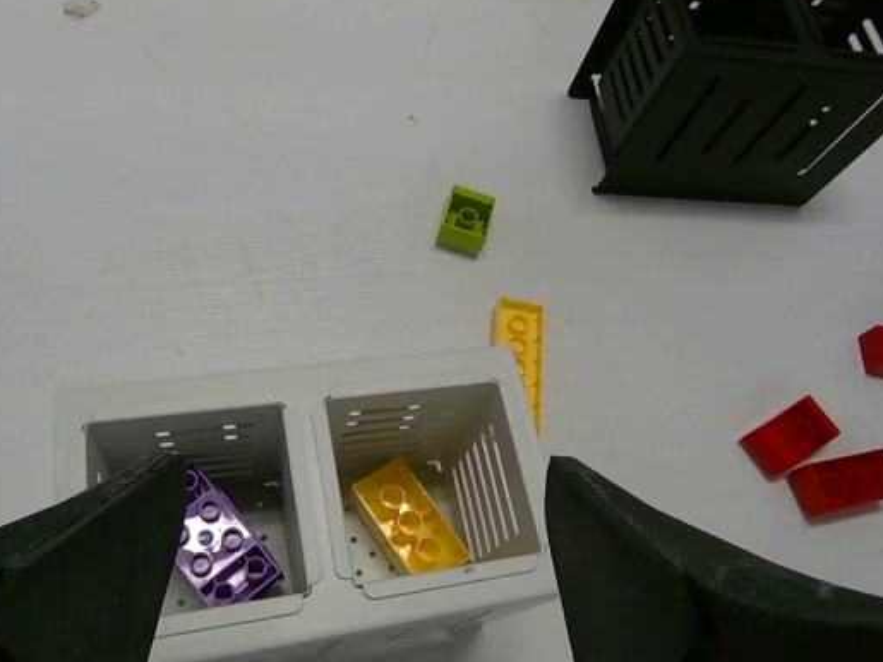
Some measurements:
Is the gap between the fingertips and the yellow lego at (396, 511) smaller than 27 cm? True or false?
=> true
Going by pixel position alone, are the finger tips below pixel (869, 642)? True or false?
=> False.
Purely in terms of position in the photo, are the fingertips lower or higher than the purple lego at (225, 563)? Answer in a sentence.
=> In the photo, the fingertips appear higher than the purple lego at (225, 563).
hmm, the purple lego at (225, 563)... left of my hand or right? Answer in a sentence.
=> In this image, the purple lego at (225, 563) sits on the gripper's left.
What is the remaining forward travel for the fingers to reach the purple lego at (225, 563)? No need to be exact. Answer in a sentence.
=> The along-axis distance from the fingertips to the purple lego at (225, 563) works out to 4 cm.
